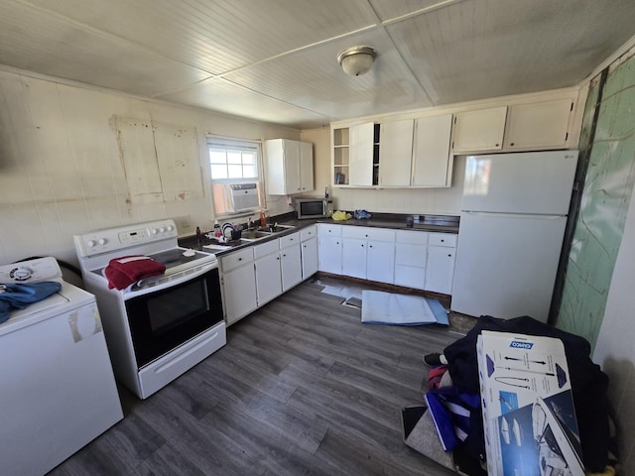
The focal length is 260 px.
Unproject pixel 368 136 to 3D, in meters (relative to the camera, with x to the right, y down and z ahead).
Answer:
(0.65, -1.30, 3.34)

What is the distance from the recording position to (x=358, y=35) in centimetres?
138

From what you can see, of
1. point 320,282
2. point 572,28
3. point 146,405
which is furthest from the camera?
point 320,282

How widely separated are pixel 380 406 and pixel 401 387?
24cm

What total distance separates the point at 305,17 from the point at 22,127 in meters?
1.94

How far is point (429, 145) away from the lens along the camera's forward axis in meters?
3.05

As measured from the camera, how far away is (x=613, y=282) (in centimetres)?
141

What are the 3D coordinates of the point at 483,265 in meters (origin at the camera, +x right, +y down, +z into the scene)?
(1.64, 0.27, 2.57)

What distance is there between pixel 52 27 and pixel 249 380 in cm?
233

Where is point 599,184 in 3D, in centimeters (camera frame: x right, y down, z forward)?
(191, -36, 176)

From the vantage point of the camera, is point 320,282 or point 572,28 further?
point 320,282

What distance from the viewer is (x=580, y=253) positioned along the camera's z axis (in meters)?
1.96

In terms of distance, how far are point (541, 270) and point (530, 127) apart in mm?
1391

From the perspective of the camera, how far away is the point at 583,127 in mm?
2230

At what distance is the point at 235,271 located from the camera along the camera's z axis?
2570mm

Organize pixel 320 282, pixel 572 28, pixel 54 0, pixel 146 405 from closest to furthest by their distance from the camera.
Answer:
pixel 54 0 → pixel 572 28 → pixel 146 405 → pixel 320 282

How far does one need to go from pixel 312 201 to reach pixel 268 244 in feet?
4.08

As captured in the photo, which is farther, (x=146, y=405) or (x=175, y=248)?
(x=175, y=248)

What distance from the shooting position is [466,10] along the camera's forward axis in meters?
1.19

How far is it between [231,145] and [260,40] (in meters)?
1.86

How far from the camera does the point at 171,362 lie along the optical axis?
1.94 meters

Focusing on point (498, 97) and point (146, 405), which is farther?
point (498, 97)

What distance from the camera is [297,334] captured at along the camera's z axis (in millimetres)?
2541
